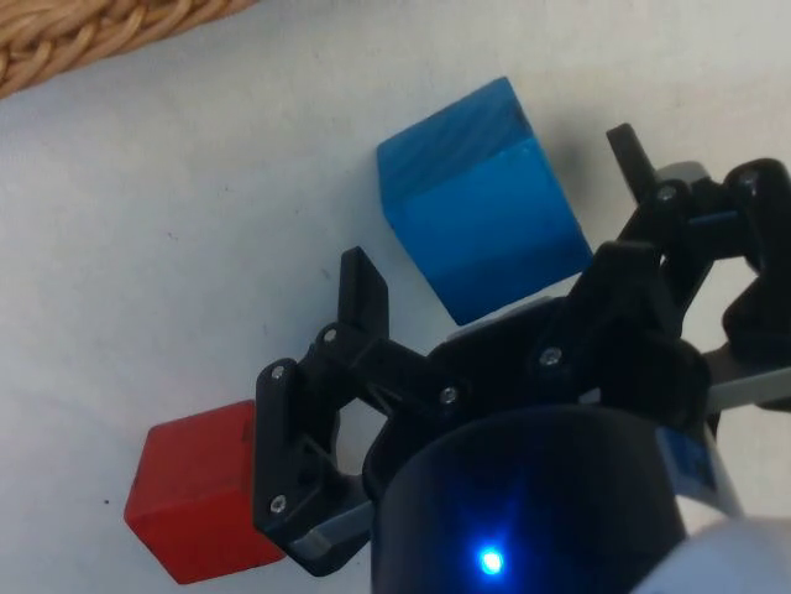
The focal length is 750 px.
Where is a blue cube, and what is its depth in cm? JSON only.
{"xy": [473, 201], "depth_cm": 21.0}
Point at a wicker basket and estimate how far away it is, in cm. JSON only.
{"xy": [51, 37], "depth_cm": 16.9}
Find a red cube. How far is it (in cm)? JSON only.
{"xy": [188, 510], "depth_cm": 28.8}
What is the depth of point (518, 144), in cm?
20.1
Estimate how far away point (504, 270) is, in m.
0.224
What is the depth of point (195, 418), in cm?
32.4
